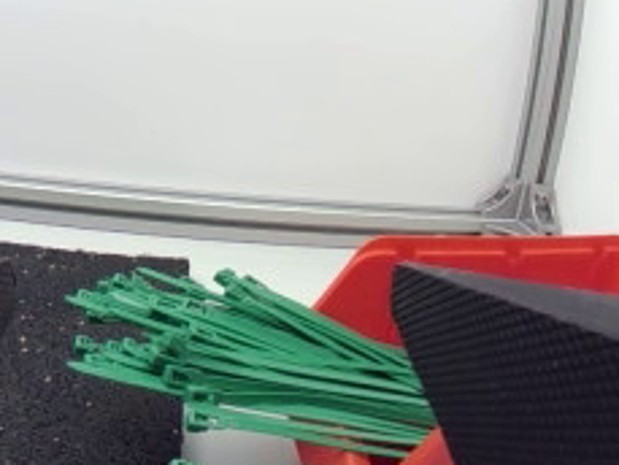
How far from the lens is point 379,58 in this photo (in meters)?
0.616

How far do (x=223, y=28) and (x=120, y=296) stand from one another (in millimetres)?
381

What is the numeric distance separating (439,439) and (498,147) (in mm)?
523

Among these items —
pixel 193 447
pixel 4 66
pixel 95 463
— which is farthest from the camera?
pixel 4 66

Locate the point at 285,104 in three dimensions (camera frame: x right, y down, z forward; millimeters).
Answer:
(-24, -131, 618)

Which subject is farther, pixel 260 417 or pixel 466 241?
pixel 466 241

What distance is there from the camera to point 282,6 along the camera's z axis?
579 millimetres

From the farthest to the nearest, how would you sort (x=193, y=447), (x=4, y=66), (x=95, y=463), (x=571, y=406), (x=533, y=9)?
(x=533, y=9)
(x=4, y=66)
(x=193, y=447)
(x=95, y=463)
(x=571, y=406)

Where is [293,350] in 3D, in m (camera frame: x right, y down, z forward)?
(-0.007, 0.058, 0.299)

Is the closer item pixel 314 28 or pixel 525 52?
pixel 314 28

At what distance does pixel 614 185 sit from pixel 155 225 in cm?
45.3

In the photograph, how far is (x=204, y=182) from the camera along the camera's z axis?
25.06 inches

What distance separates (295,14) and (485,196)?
0.301 meters

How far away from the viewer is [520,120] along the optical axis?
664mm

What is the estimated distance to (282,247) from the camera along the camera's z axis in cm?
61.6

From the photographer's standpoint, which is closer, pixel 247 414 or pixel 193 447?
pixel 247 414

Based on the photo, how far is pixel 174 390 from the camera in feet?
0.768

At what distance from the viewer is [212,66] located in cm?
59.1

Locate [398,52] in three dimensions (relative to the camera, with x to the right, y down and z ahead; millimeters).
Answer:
(96, -183, 617)

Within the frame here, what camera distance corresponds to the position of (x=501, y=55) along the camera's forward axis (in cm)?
63.6

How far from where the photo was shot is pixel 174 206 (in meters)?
0.595

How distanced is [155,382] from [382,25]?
478 millimetres
